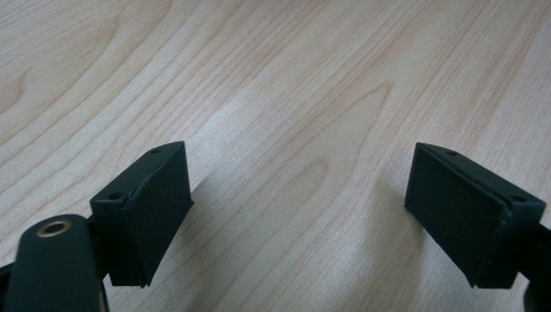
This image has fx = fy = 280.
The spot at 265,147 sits 11.4 cm from the camera.
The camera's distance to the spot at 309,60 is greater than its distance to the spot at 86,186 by 2.9 cm.
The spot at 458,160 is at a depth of 7.7 cm.
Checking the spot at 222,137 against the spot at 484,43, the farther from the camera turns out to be the spot at 484,43.
